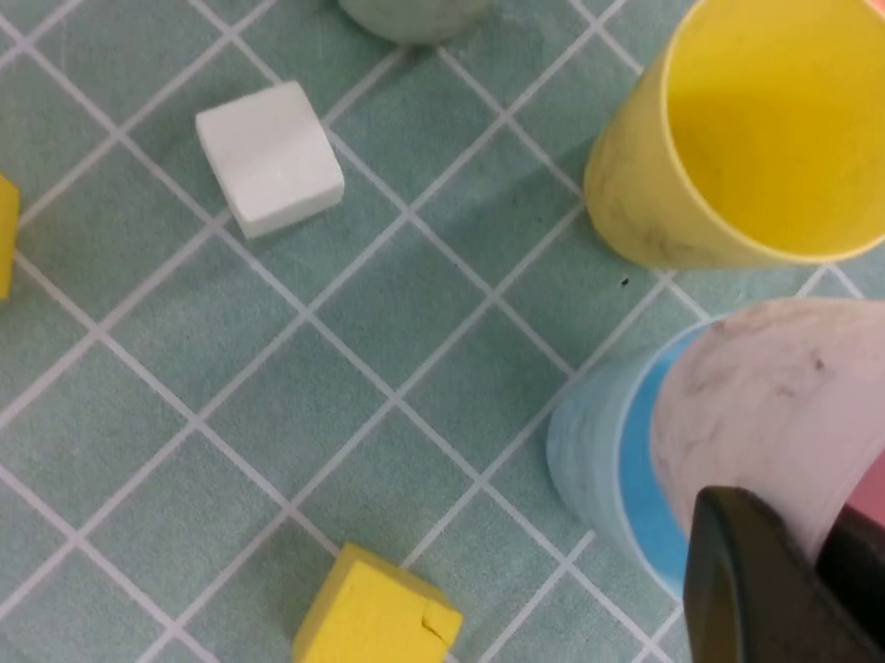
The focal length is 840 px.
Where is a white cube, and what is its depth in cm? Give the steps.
Pixel: (270, 156)
Edge pixels: (244, 95), (298, 219)
Size in pixels = √((298 - 244)² + (219 - 95)²) = 135 px
Real size ≈ 4.0 cm
Depth = focal length × real size / size in pixels = 840 × 4.0 / 135 = 24.9 cm
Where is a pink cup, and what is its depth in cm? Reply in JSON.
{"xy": [788, 413], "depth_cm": 10.7}
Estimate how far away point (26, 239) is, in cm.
26.8
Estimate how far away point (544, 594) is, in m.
0.284
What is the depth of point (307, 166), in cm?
25.6
